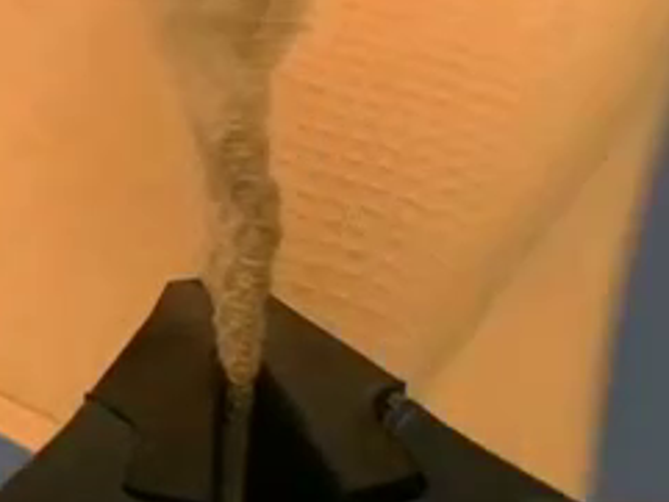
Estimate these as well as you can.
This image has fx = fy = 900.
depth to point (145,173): 26.5 centimetres.
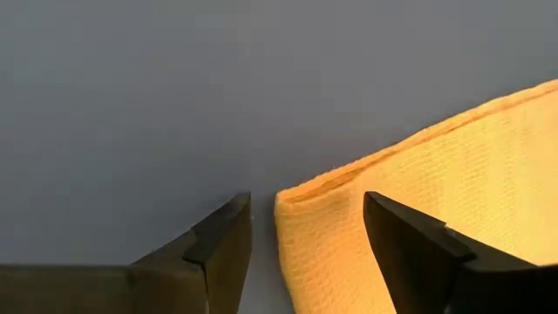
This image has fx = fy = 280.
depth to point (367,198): 10.6 centimetres.
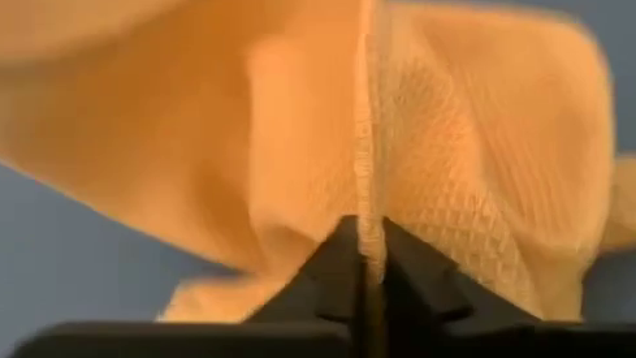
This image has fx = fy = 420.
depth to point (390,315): 8.6 centimetres.
